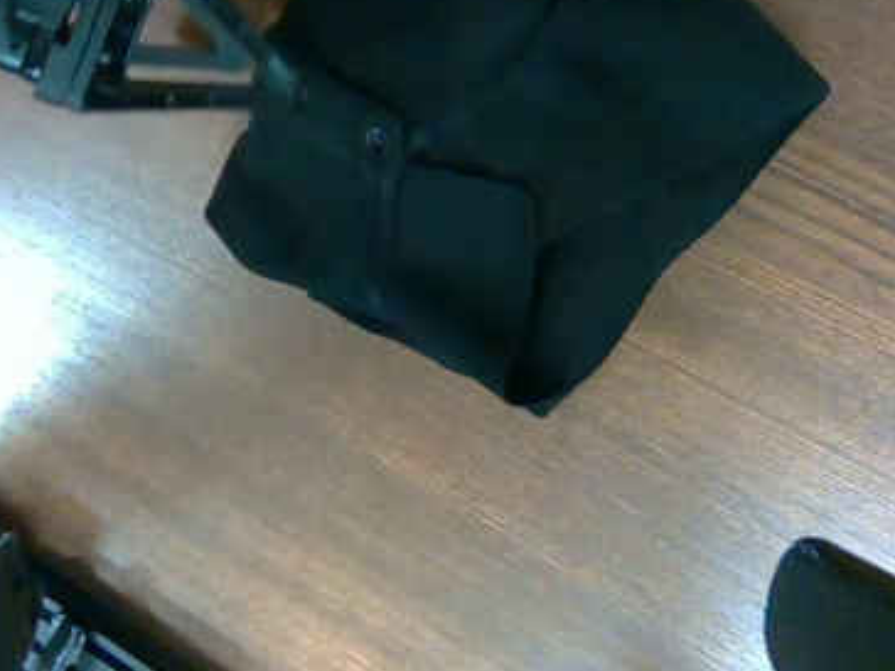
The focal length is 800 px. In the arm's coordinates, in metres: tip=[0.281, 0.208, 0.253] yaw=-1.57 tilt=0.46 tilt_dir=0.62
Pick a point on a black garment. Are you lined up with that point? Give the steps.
Black garment: at (556, 94)
Spot straight below the gripper: (568, 339)
Offset right in the image ≈ -0.005 m
Offset up in the image ≈ 0.099 m
Image right, in the arm's axes = (cos(yaw), sin(yaw)) = (cos(-1.57), sin(-1.57)) = (0.001, -1.000)
Image up, in the arm's axes = (-sin(yaw), cos(yaw)) = (1.000, 0.001)
Move = offset right × image right + offset up × image up = -0.005 × (0.001, -1.000) + 0.099 × (1.000, 0.001) = (0.099, 0.005) m
Goal = tip + move = (0.281, 0.208) + (0.099, 0.005) = (0.380, 0.213) m
Distance to move = √(0.099² + 0.005²) = 0.099 m
Lined up (within 0.02 m)? 0.099 ≥ 0.02, so no
